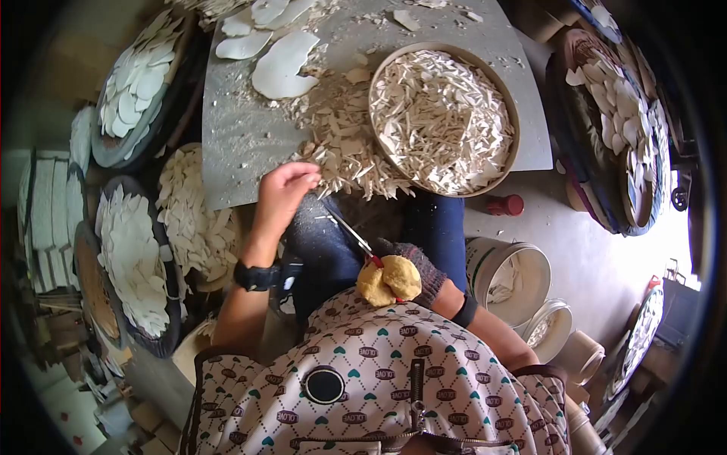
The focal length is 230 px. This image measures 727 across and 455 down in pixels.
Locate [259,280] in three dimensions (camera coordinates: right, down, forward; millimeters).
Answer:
(-120, 77, 290)

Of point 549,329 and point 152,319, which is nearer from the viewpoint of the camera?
point 549,329

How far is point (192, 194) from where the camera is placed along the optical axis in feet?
2.365

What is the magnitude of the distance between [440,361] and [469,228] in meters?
0.851

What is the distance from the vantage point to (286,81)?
1.318ft

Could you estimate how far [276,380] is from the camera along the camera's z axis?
177mm

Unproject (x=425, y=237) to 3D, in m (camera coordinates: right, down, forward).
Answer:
(0.154, 0.029, 0.456)

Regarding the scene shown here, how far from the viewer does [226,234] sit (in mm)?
748

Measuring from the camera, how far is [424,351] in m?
0.198

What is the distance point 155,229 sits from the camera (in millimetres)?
727

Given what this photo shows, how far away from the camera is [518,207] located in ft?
2.338

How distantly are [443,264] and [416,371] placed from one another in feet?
0.925

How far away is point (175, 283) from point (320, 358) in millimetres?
915

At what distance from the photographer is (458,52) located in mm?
338

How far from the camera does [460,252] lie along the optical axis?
44.5 cm

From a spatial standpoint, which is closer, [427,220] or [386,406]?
[386,406]

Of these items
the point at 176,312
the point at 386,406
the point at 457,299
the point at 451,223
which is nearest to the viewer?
the point at 386,406

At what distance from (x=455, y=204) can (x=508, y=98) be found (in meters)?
0.264

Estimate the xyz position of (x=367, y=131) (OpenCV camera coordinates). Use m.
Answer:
(0.033, -0.168, 0.407)

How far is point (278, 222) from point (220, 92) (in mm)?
393

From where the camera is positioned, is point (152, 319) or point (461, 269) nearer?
point (461, 269)

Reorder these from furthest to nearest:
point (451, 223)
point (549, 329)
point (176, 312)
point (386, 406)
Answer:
point (176, 312) → point (549, 329) → point (451, 223) → point (386, 406)

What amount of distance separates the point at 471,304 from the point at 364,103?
1.288 ft
